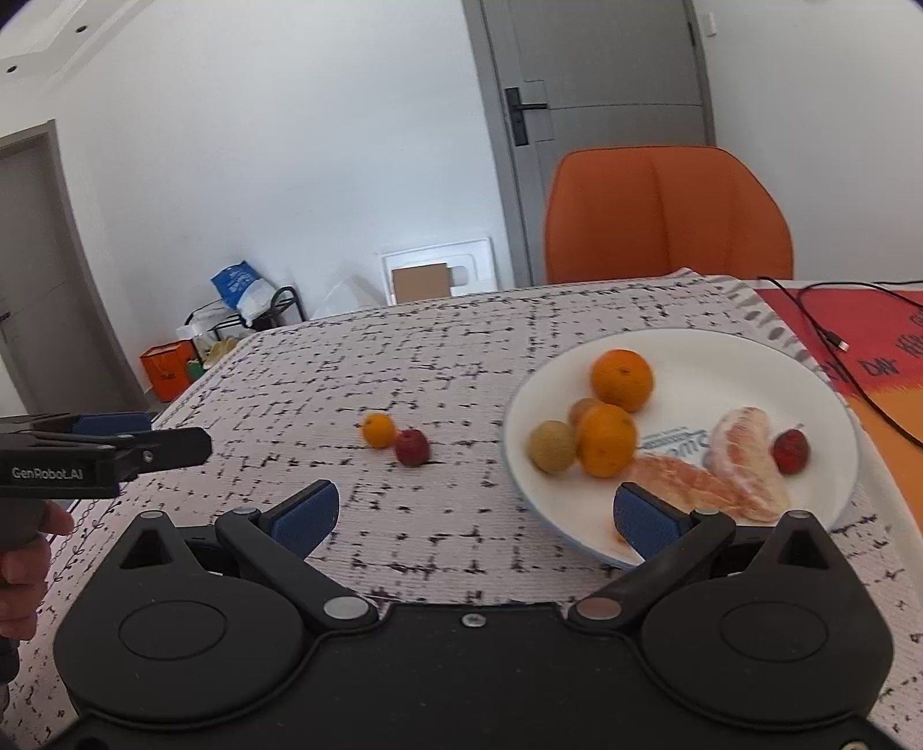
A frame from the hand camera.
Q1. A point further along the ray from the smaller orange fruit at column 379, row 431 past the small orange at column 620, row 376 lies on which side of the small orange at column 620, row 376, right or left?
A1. right

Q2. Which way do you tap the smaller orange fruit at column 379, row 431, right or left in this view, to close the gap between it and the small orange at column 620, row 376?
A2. right

